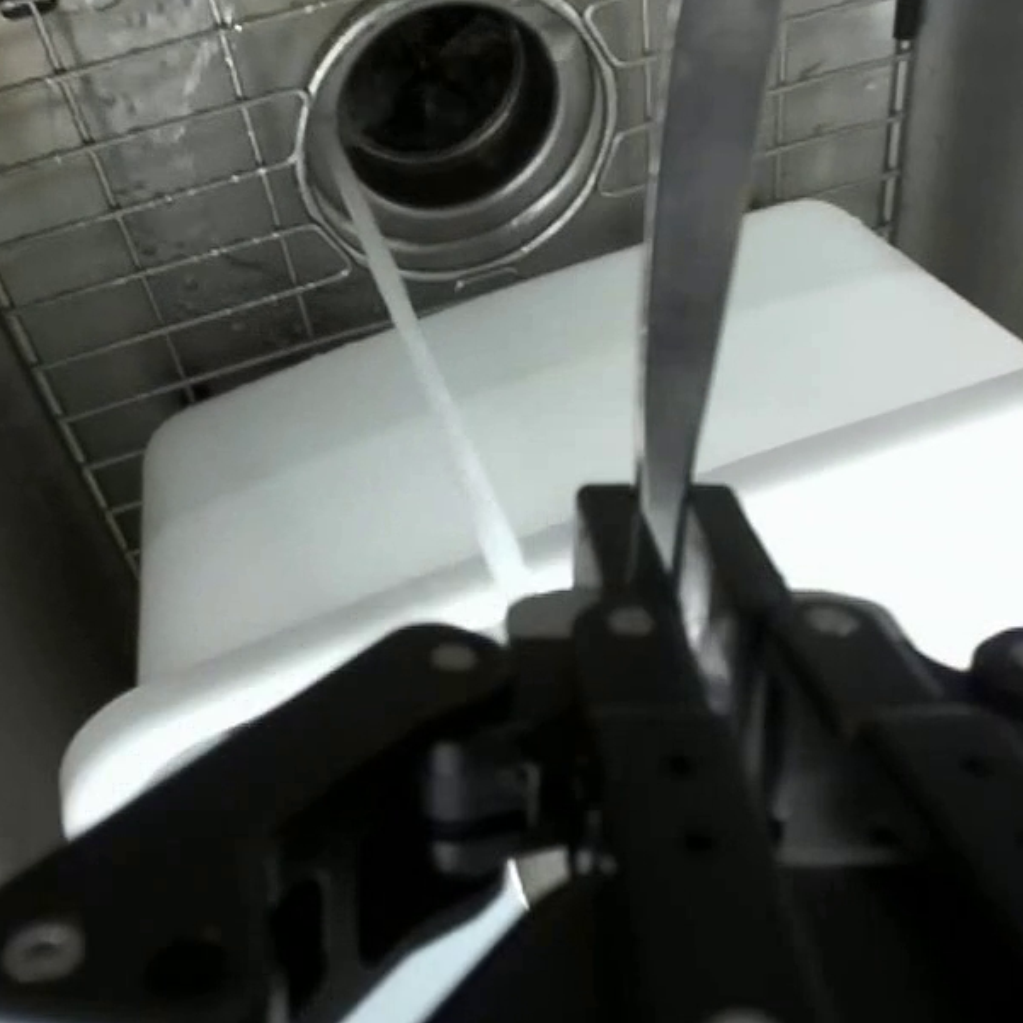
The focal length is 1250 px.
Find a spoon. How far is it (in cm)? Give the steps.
Pixel: (703, 194)
Edge pixels: (649, 235), (736, 249)
Span in the image = √((736 − 649)² + (249 − 235)²) = 88 px
Actual span ≈ 1.1 cm
Depth = focal length × actual span / span in the image = 1250 × 1.1 / 88 = 15.6 cm
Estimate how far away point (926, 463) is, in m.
0.35
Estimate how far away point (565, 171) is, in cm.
48.6
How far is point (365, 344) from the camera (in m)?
0.49
